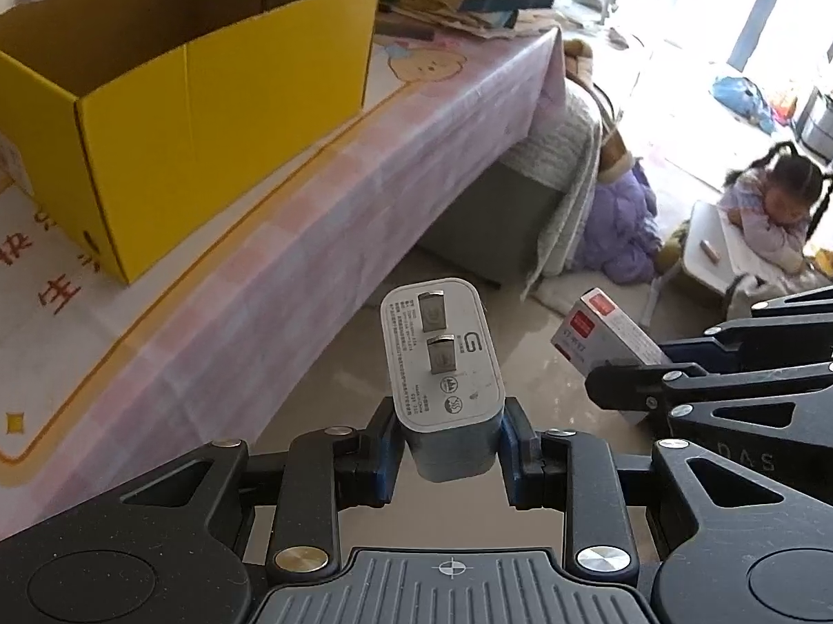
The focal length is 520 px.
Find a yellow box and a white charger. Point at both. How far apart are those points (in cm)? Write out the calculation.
Yellow box: pixel (140, 96), depth ≈ 18.9 cm
White charger: pixel (443, 364), depth ≈ 11.9 cm
Difference across the image ≈ 17.3 cm
Depth difference = 18.9 − 11.9 = 7.0 cm
Total distance = √(difference across the image² + depth difference²) = √(17.3² + 7.0²) = 18.7 cm
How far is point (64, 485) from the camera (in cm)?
16.9
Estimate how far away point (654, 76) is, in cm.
267.7
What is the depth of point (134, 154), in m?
0.205
